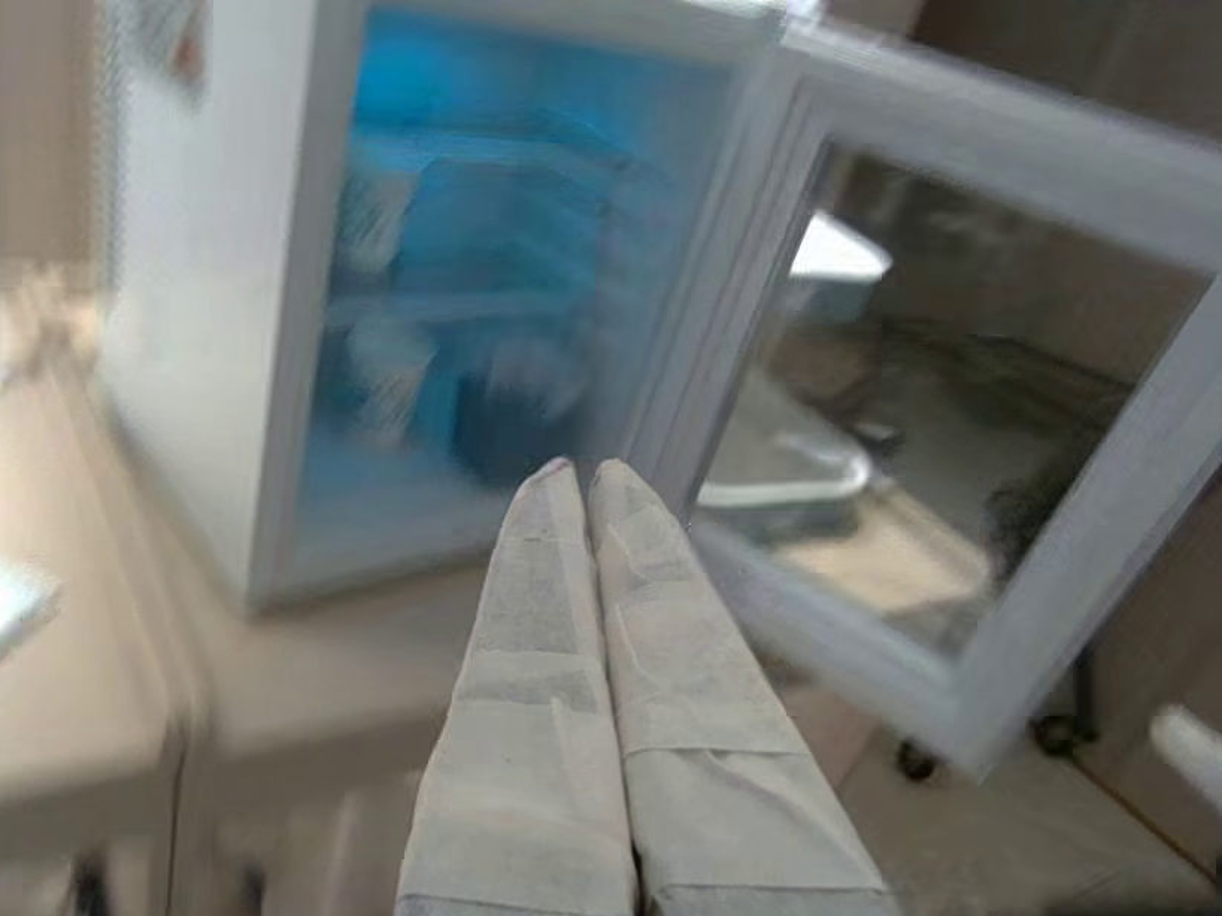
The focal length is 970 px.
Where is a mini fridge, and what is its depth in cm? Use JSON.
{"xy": [702, 240], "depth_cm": 75.7}
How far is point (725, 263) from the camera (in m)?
0.74
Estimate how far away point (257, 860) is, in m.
1.06
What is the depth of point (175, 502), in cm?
79.3
